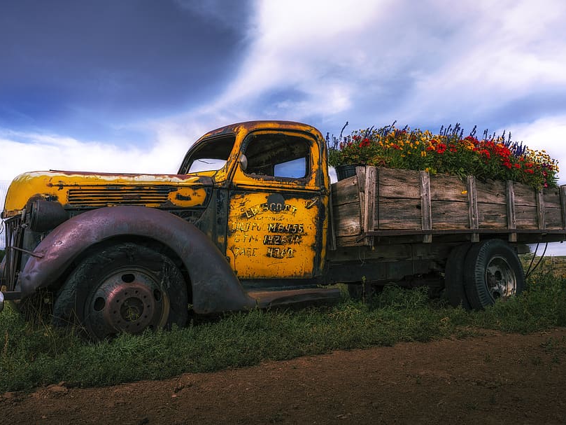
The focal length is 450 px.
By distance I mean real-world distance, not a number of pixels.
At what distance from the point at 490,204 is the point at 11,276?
5672 millimetres

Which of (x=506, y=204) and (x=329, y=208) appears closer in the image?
(x=329, y=208)

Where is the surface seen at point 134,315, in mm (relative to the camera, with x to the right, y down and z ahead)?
(-1223, 848, 3717)

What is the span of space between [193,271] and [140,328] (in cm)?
64

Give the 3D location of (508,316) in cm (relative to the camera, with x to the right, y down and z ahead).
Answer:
(264, 122, 534)

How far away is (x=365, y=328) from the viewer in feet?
14.8

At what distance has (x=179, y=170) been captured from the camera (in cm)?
556

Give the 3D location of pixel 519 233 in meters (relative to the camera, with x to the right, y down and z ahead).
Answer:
(3.42, 0.30, 6.61)

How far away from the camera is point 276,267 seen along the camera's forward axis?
4.64 metres

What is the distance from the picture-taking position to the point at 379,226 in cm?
495

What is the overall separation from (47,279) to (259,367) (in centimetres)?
180

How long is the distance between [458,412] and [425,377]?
0.69m

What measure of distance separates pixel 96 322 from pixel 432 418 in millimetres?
2608

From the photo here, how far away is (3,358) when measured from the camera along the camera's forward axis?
3.31m

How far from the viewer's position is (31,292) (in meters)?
3.54

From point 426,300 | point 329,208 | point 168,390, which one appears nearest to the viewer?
point 168,390

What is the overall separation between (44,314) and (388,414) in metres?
3.00

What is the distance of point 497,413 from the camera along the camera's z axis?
8.56ft

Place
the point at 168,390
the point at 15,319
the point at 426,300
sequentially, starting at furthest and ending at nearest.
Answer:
the point at 426,300 → the point at 15,319 → the point at 168,390

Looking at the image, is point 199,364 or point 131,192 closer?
point 199,364

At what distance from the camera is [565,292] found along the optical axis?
255 inches

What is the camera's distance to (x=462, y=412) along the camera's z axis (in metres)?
2.63

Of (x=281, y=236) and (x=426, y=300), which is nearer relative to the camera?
(x=281, y=236)
